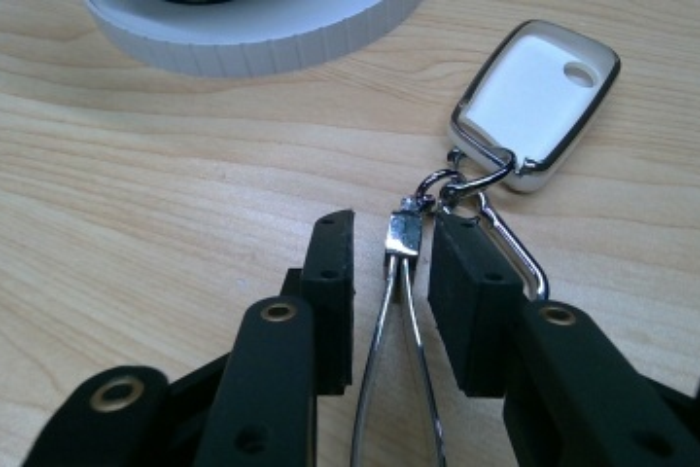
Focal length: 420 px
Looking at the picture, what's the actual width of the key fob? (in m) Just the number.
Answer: 0.038
